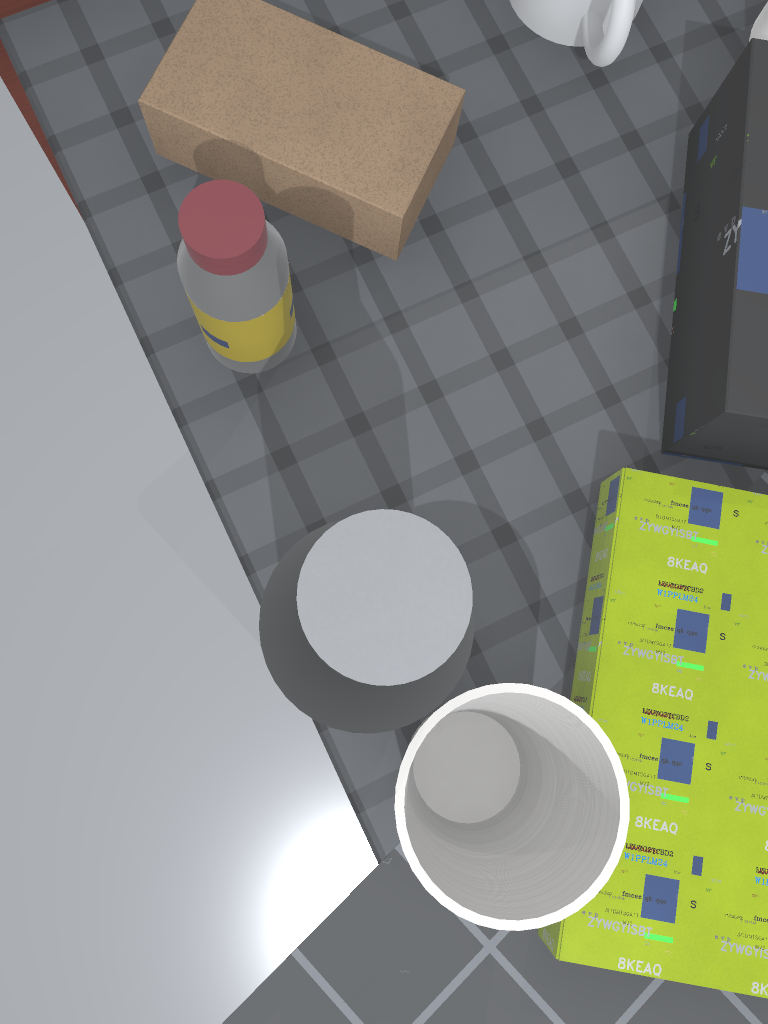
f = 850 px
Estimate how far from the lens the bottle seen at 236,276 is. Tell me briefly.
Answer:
Roughly 31 centimetres.
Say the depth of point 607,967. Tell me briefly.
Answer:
Roughly 32 centimetres.
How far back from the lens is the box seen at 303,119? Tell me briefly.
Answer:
Somewhere near 37 centimetres.
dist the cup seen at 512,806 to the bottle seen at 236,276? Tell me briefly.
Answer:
Best guess: 24 centimetres.
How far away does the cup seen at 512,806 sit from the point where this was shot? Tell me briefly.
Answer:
About 35 centimetres from the camera.
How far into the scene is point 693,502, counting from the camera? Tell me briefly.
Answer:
Roughly 36 centimetres from the viewpoint.
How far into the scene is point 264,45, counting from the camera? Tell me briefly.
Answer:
37 centimetres from the camera.
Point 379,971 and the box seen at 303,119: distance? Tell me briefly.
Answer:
Approximately 36 centimetres.
